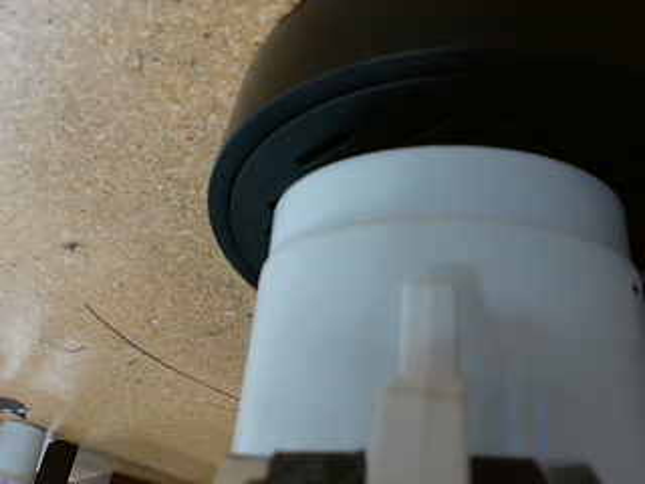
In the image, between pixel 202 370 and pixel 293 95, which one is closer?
pixel 293 95

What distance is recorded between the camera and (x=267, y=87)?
113 millimetres

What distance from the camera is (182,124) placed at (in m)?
0.162

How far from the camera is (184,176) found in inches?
7.16

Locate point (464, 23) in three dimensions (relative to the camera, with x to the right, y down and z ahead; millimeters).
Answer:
(20, -33, 95)

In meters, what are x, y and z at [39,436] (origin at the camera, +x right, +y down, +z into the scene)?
(-0.239, 0.159, 0.505)

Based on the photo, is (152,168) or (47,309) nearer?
(152,168)

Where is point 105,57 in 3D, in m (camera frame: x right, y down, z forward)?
(-0.054, -0.044, 0.148)

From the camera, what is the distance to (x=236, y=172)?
0.126 metres

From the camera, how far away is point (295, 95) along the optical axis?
10.6 cm

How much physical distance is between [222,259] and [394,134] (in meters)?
0.124

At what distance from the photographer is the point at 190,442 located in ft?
1.509

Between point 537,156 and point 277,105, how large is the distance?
0.045 m

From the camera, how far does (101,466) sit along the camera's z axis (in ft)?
1.990

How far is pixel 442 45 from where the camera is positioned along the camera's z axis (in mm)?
93

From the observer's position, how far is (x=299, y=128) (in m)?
0.112

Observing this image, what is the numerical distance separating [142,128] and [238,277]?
78 mm

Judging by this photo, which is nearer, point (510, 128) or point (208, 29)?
point (510, 128)

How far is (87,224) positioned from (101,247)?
1.4 centimetres

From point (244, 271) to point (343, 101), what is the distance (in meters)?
0.068

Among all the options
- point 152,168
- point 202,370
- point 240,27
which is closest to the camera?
point 240,27

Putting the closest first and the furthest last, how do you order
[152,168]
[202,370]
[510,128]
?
[510,128] < [152,168] < [202,370]
